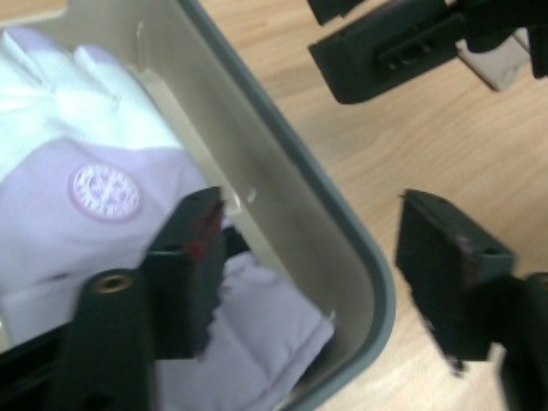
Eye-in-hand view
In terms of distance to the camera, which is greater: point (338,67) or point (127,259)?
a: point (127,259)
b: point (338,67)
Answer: a
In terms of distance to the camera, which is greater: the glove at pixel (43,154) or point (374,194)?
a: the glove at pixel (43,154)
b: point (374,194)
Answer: b
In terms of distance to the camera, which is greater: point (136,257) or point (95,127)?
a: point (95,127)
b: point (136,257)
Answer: a
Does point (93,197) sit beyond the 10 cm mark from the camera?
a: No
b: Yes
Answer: b
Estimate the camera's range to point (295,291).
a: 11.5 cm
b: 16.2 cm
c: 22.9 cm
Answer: b
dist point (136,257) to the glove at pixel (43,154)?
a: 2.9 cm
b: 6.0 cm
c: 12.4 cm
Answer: b
